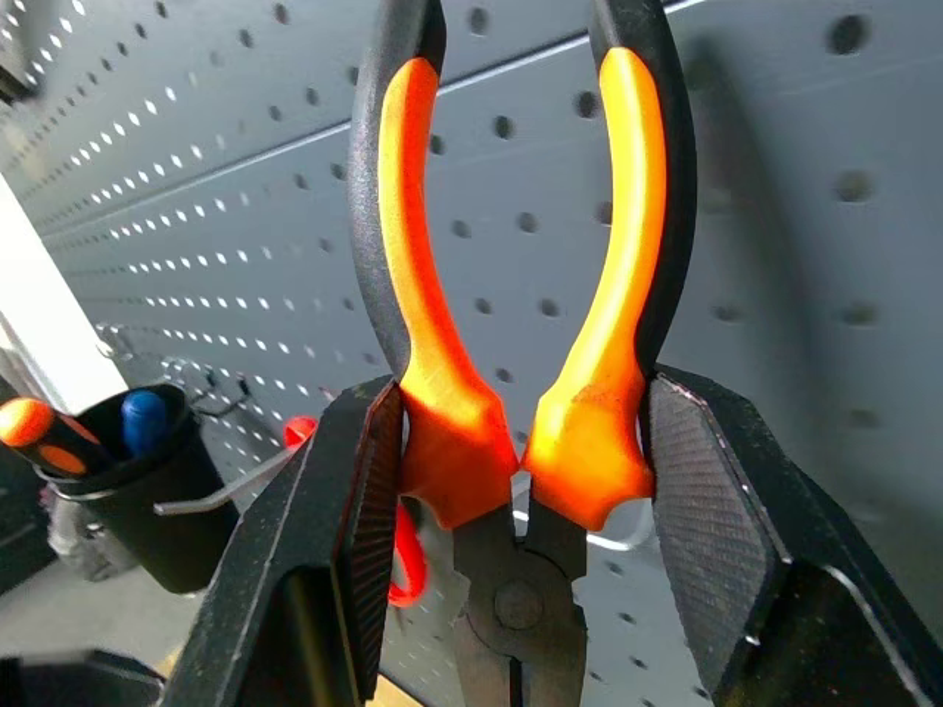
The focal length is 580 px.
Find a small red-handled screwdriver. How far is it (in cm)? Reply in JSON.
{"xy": [44, 435], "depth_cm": 27.3}
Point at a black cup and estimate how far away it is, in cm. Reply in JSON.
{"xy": [168, 472], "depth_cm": 31.9}
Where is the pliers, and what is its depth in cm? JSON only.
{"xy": [519, 619], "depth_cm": 9.1}
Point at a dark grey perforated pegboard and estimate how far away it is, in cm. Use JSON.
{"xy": [174, 161], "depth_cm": 27.0}
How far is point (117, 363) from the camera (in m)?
0.548
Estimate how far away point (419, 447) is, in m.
0.090
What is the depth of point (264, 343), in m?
0.300
